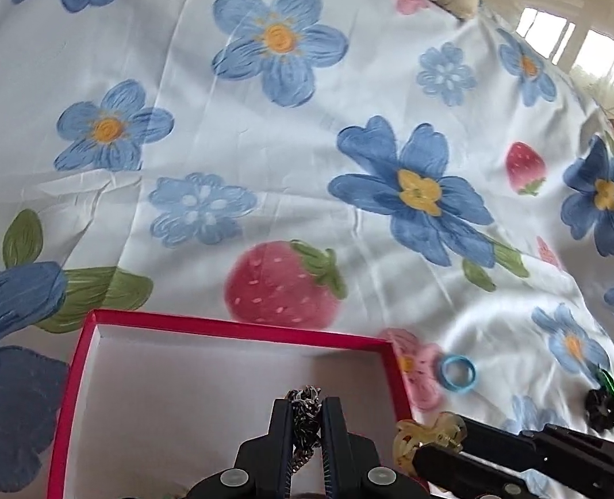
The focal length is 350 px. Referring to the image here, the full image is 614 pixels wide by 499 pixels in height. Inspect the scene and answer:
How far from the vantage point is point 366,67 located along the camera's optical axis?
1.489 ft

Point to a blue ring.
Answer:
(458, 372)

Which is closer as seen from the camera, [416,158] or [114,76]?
[114,76]

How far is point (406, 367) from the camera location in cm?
28.7

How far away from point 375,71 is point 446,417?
18.07 inches

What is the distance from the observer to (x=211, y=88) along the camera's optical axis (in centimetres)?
39.9

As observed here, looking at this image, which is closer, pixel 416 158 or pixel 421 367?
pixel 421 367

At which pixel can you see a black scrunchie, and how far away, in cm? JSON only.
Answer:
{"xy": [605, 407], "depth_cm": 29.1}

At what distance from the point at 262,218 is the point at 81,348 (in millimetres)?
233

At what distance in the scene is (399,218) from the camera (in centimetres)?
45.3

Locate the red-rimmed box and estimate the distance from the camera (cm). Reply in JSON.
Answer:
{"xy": [238, 330], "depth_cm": 22.4}

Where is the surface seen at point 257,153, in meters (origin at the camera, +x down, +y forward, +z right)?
(-0.124, 0.437, -0.061)

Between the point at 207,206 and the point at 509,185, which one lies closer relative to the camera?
the point at 207,206

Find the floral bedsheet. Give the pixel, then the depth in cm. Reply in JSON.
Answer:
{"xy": [244, 156], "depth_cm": 42.7}

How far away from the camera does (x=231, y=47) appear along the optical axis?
37.5 cm

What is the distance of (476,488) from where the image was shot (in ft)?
0.363

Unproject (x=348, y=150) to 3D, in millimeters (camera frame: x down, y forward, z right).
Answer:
(-141, 490, 57)

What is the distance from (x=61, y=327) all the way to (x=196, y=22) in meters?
0.355

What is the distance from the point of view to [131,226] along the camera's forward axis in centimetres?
32.1

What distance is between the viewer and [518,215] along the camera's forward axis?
0.586 meters

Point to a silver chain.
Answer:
(304, 426)

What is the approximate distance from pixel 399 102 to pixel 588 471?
505 millimetres
